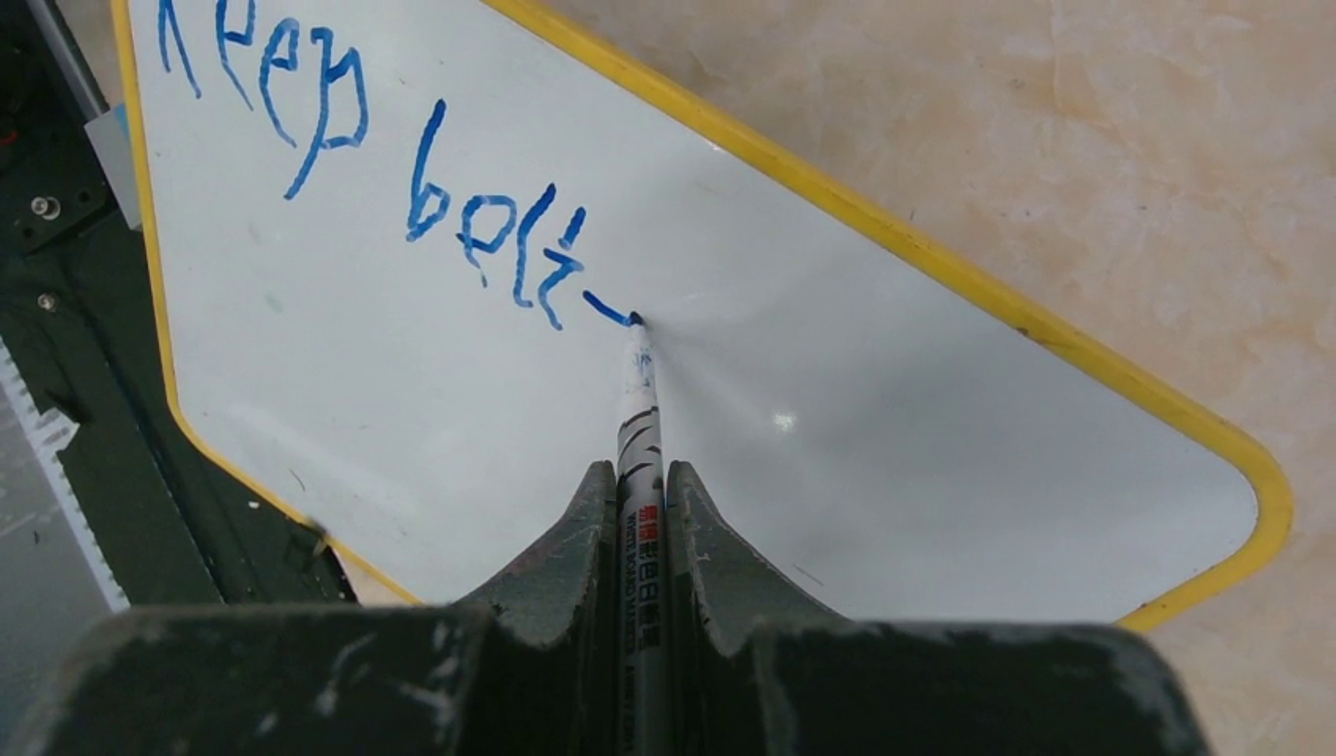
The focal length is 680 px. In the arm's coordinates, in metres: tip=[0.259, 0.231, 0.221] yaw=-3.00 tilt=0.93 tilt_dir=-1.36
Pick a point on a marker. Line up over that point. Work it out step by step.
Marker: pixel (642, 520)
Going straight down, the gripper lands at: (690, 444)
Offset right in the picture ≈ 0.004 m
Offset up in the picture ≈ -0.004 m
Picture right, in the arm's axes = (cos(yaw), sin(yaw)) = (cos(-3.00), sin(-3.00)) = (-0.990, -0.141)
Picture up, in the arm's axes = (-sin(yaw), cos(yaw)) = (0.141, -0.990)
Move = offset right × picture right + offset up × picture up = 0.004 × (-0.990, -0.141) + (-0.004) × (0.141, -0.990) = (-0.005, 0.003) m
Goal = tip + move = (0.259, 0.231) + (-0.005, 0.003) = (0.254, 0.234) m
Length of the move = √((-0.005)² + 0.003²) = 0.006 m
Lined up before the move (within 0.02 m)? 0.006 < 0.02, so yes
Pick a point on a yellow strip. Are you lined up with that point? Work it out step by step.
Yellow strip: pixel (591, 51)
Going straight down, the gripper lands at: (690, 444)
Offset right in the picture ≈ -0.015 m
Offset up in the picture ≈ 0.100 m
Picture right, in the arm's axes = (cos(yaw), sin(yaw)) = (cos(-3.00), sin(-3.00)) = (-0.990, -0.141)
Picture up, in the arm's axes = (-sin(yaw), cos(yaw)) = (0.141, -0.990)
Move = offset right × picture right + offset up × picture up = -0.015 × (-0.990, -0.141) + 0.100 × (0.141, -0.990) = (0.029, -0.097) m
Goal = tip + move = (0.259, 0.231) + (0.029, -0.097) = (0.288, 0.134) m
Length of the move = √(0.029² + (-0.097)²) = 0.101 m
Lined up (within 0.02 m)? 0.101 ≥ 0.02, so no
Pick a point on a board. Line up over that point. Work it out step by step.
Board: pixel (438, 188)
Going straight down, the gripper lands at: (690, 444)
Offset right in the picture ≈ -0.066 m
Offset up in the picture ≈ 0.079 m
Picture right, in the arm's axes = (cos(yaw), sin(yaw)) = (cos(-3.00), sin(-3.00)) = (-0.990, -0.141)
Picture up, in the arm's axes = (-sin(yaw), cos(yaw)) = (0.141, -0.990)
Move = offset right × picture right + offset up × picture up = -0.066 × (-0.990, -0.141) + 0.079 × (0.141, -0.990) = (0.076, -0.069) m
Goal = tip + move = (0.259, 0.231) + (0.076, -0.069) = (0.335, 0.162) m
Length of the move = √(0.076² + (-0.069)²) = 0.103 m
Lined up before the move (within 0.02 m)? 0.103 ≥ 0.02, so no
